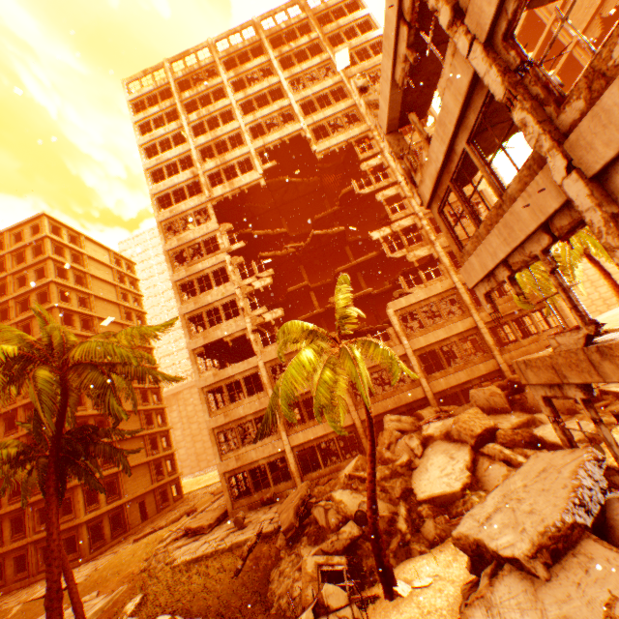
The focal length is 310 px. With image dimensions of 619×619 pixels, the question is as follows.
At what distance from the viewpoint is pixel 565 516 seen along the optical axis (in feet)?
17.4

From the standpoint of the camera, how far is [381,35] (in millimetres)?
28172

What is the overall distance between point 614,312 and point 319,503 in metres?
57.5

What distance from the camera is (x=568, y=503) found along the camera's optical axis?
17.9ft

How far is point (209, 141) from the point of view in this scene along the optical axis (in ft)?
93.5

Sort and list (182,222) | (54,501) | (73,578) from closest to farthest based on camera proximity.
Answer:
1. (54,501)
2. (73,578)
3. (182,222)

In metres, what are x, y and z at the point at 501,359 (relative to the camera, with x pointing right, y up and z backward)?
(12.36, -3.21, -19.92)

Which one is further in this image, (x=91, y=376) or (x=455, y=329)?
(x=455, y=329)

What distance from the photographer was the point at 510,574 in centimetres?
533

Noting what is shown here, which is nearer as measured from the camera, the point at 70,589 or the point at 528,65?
the point at 528,65

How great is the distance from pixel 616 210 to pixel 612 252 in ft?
1.94

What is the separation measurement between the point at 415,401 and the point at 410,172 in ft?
49.1

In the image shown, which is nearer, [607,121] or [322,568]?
[607,121]

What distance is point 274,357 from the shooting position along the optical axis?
73.8 ft

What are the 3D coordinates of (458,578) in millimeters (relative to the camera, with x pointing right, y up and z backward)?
(3719, -6704, -7703)

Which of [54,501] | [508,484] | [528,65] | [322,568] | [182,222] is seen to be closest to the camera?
[528,65]

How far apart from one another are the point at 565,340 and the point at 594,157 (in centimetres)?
372

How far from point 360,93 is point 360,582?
1674 cm

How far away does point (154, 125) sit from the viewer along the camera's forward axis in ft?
99.5

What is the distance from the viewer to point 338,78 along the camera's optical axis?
90.8 ft

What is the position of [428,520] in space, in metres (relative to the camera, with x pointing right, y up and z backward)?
(4.20, -7.43, -10.88)

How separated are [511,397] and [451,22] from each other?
16.1 meters

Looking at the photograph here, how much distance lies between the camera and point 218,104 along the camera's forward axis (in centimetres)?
2931
